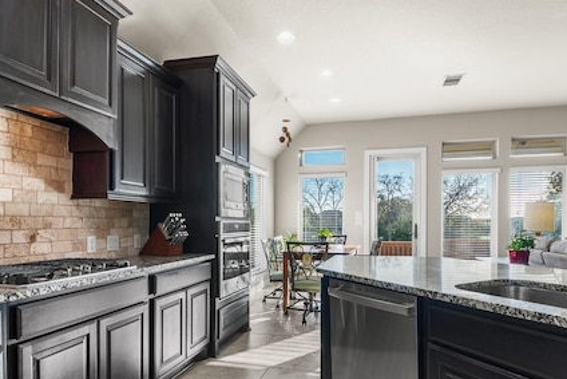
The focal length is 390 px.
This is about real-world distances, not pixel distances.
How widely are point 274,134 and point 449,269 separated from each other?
185 inches

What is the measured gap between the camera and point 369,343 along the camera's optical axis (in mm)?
1860

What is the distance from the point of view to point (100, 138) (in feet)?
7.81

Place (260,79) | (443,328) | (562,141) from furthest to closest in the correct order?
(562,141), (260,79), (443,328)

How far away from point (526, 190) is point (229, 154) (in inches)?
204

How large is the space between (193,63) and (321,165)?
3.95 m

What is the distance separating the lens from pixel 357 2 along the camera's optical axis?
330cm

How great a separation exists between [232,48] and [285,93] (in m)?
1.57

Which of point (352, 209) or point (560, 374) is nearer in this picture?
point (560, 374)

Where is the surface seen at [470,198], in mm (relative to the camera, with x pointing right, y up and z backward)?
(3135, -170, -6459)

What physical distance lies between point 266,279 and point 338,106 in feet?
10.1

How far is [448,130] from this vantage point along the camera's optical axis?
258 inches

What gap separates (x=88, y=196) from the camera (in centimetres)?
266

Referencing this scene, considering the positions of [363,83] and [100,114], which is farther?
[363,83]

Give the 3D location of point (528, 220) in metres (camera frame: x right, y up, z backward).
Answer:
(3.49, -0.45, -5.42)

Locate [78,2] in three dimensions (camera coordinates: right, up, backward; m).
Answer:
(-1.09, 0.99, -2.21)

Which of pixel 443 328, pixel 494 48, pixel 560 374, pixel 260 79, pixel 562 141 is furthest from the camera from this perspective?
pixel 562 141

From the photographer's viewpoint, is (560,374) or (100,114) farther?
(100,114)

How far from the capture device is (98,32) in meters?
2.36

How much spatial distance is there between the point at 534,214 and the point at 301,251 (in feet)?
11.1

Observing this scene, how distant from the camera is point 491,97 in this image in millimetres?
5739

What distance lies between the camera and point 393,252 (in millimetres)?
6466

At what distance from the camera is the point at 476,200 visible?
6.44 m
